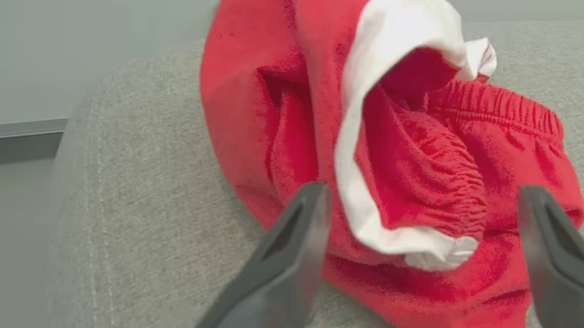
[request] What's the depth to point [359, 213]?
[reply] 134 mm
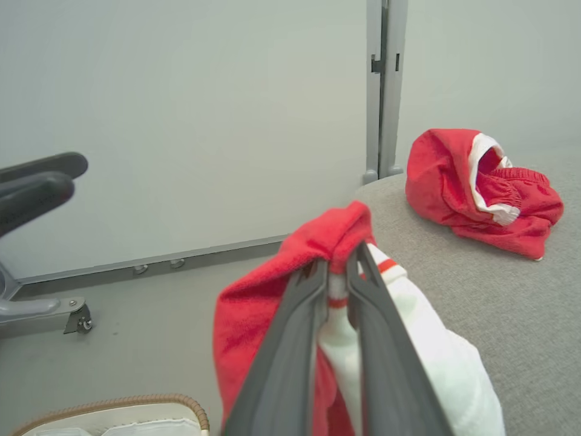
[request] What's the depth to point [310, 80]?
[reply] 624 mm
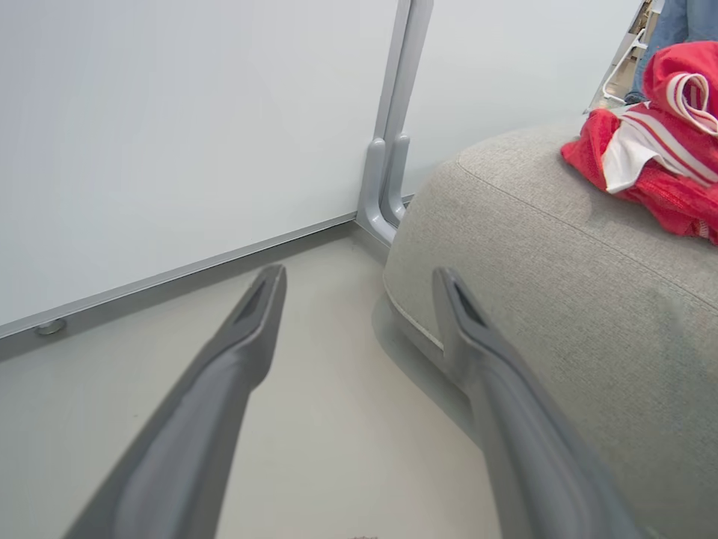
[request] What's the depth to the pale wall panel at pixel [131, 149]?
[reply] 410 mm
